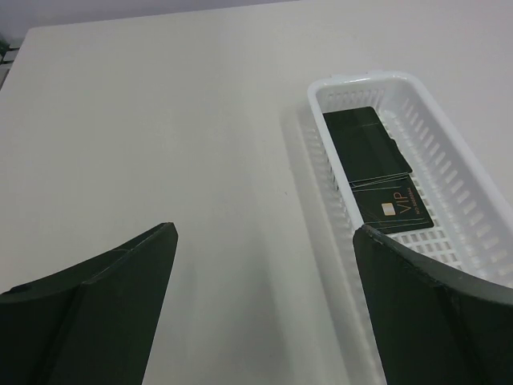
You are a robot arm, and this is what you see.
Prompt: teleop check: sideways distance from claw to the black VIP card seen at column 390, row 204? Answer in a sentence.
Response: The side-to-side move that centers the gripper on the black VIP card seen at column 390, row 204 is 102 mm right.

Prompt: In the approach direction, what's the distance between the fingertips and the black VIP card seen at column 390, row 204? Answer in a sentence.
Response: Along where the gripper points, the separation between its tips and the black VIP card seen at column 390, row 204 is 72 mm.

